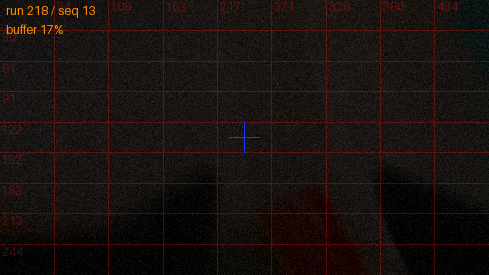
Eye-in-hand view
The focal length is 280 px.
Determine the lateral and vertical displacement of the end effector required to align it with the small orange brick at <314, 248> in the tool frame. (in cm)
right 0.6 cm and down 2.7 cm
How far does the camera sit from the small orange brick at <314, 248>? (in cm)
roughly 11.2 cm
